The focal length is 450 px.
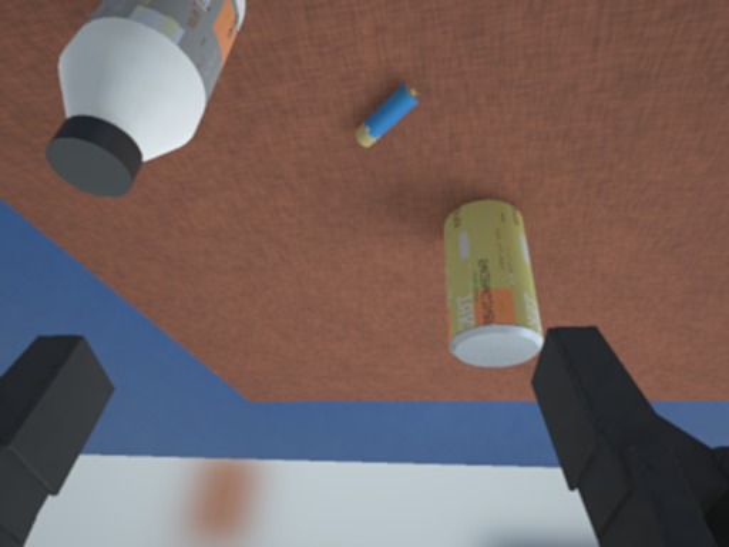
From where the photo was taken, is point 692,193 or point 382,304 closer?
point 692,193

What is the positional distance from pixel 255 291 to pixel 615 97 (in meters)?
0.389

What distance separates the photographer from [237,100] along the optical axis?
30.6 centimetres

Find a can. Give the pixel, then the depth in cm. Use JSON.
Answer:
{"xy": [490, 285], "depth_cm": 31.7}

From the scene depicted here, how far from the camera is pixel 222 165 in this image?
35.7 cm

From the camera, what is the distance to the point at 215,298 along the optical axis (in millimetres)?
535

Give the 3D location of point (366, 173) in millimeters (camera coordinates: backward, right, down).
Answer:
(-353, 2, -79)

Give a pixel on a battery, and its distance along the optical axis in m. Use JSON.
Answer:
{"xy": [387, 114], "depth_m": 0.292}

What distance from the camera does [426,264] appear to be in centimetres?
44.9

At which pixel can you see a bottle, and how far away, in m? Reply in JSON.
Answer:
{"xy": [137, 86], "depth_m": 0.174}

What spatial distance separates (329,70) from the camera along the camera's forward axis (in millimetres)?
283

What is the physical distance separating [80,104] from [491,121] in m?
0.241

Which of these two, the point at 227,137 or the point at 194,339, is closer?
the point at 227,137

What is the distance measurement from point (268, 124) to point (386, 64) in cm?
9.6

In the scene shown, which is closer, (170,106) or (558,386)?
(558,386)

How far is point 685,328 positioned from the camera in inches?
20.47

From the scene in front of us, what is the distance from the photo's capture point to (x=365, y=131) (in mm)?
305

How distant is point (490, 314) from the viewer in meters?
0.305

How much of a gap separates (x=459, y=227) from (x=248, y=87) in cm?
18.7

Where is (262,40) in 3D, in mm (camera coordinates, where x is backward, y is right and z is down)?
(-270, -61, -140)
